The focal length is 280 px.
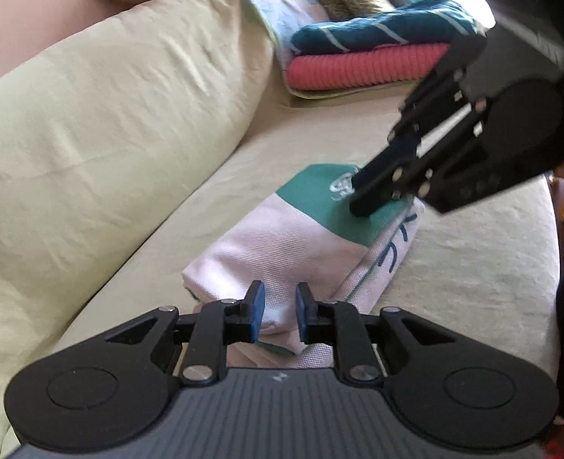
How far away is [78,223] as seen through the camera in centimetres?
37.5

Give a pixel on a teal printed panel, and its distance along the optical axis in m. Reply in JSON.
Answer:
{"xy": [323, 202], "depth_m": 0.207}

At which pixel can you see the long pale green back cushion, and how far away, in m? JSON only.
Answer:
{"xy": [111, 128], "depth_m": 0.402}

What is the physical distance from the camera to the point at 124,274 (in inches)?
16.21

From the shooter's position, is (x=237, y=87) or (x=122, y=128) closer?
(x=122, y=128)

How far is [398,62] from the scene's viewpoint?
54.5cm

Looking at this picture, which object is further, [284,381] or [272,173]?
[272,173]

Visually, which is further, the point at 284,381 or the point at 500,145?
the point at 500,145

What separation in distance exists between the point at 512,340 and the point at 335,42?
2.406 feet

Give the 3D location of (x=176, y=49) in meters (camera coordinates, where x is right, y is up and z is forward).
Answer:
(-0.221, 0.376, 0.481)

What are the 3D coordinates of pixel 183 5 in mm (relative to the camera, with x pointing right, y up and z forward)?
(-234, 529, 488)

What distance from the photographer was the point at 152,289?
34.5 cm

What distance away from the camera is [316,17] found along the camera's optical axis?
30.73 inches

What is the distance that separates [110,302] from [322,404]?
43.1 centimetres

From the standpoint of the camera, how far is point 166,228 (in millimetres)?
463

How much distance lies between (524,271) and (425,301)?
9.1 centimetres

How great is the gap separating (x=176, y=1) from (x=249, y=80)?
286 millimetres

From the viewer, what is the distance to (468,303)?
0.17 metres

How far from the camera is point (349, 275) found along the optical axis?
170 mm

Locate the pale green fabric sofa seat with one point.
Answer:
(453,265)
